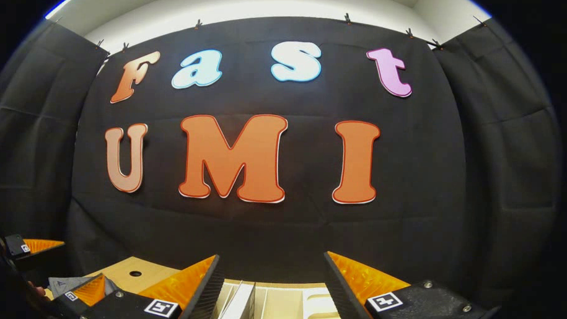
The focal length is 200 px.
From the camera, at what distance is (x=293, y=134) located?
64.3 cm

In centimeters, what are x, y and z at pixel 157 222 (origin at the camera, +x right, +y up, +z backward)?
(-50.9, -28.3, -64.7)

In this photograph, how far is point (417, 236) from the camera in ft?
2.035

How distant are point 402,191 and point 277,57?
734mm

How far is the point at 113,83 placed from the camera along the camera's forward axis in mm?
693

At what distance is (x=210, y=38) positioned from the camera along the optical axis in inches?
27.38

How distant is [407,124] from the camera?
0.651 m

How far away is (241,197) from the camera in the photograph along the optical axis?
0.636 meters

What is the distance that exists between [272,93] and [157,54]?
0.653 m

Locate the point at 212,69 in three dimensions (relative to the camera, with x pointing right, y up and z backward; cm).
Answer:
(-27.0, 41.5, -68.0)

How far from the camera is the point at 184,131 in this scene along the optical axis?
2.135 ft

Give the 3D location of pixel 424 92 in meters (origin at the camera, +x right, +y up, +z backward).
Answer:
(0.630, 0.344, -0.663)

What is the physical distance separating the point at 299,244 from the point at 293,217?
123 mm

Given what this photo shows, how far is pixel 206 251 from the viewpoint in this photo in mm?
643

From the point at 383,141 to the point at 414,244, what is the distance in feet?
1.634

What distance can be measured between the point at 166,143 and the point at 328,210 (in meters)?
0.646

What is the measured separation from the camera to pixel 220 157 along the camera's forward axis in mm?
641

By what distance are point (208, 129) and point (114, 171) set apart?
1.739ft
